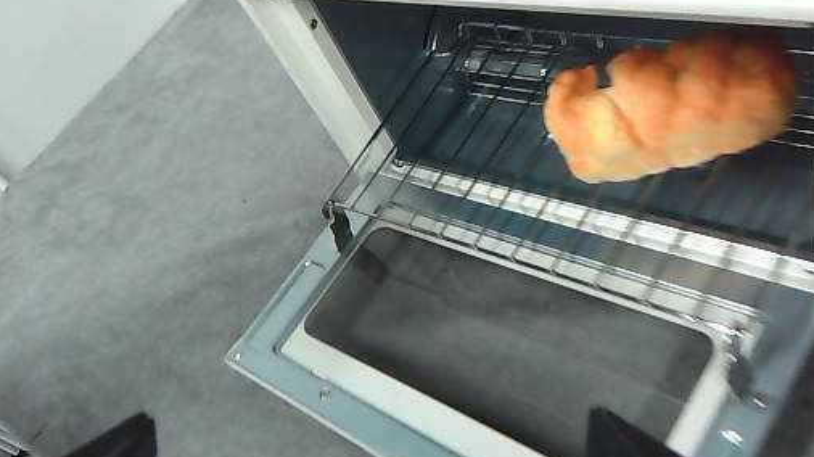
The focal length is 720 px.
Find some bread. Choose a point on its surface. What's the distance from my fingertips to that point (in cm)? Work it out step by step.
Where the fingertips would meet: at (376, 434), depth ≈ 12.3 cm
Bread: at (698, 100), depth ≈ 31.6 cm
Ahead = object depth − fingertip depth = 31.6 − 12.3 = 19.3 cm
Right of the fingertips ≈ 14.1 cm
Down from the fingertips ≈ -9.9 cm
Total distance = √(ahead² + right² + down²) = √(19.3² + 14.1² + (-9.9)²) = 25.9 cm
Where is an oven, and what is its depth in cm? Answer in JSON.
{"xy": [483, 295], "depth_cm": 45.3}
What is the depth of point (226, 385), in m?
0.505
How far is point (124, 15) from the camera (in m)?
1.516
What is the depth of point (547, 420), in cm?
38.9
